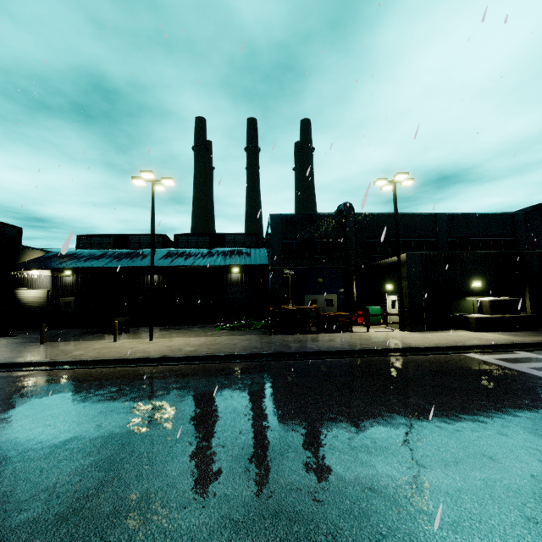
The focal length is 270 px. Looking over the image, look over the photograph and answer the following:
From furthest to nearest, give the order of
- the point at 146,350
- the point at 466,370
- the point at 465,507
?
the point at 146,350, the point at 466,370, the point at 465,507

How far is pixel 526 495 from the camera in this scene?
3719mm

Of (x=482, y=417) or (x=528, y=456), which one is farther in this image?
(x=482, y=417)

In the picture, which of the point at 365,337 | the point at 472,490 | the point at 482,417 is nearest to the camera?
the point at 472,490

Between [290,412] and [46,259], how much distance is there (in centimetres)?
3163

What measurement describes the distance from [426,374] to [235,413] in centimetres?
668

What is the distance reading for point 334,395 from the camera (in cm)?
755

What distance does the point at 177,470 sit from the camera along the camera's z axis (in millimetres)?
4441

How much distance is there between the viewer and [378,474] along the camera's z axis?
13.9ft

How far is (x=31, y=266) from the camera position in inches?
992

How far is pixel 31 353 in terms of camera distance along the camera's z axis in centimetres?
1306

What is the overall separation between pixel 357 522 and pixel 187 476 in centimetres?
257

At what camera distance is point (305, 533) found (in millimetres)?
3213

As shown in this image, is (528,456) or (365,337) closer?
(528,456)

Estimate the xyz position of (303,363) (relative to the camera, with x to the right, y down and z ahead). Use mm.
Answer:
(1322, 3761, 10992)

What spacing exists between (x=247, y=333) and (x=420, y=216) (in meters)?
20.1

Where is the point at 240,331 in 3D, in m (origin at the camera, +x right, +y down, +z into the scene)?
(-2.31, 4.52, 20.22)

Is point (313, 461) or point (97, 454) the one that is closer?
point (313, 461)

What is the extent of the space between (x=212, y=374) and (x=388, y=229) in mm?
22306

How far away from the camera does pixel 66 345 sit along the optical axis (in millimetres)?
15234

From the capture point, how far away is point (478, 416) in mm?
6082

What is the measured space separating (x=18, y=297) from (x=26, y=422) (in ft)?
90.1

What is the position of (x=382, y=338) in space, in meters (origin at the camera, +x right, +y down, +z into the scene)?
(6.15, 3.72, 14.97)
